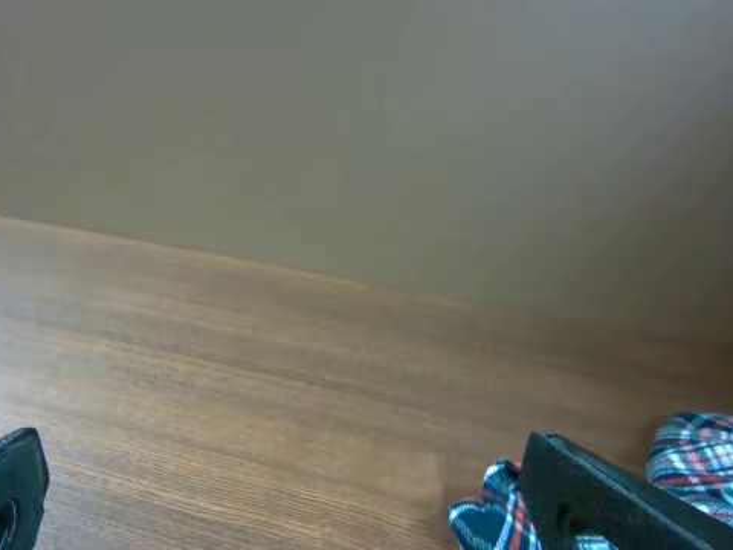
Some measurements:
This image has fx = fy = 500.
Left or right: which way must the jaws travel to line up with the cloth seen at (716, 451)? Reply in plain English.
Right, judging by the image.
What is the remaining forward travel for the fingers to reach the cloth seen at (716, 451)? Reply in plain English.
That'd be 18.6 centimetres.
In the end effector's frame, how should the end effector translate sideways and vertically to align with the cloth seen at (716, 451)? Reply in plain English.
It's 28.8 centimetres to the right and 17.9 centimetres down.
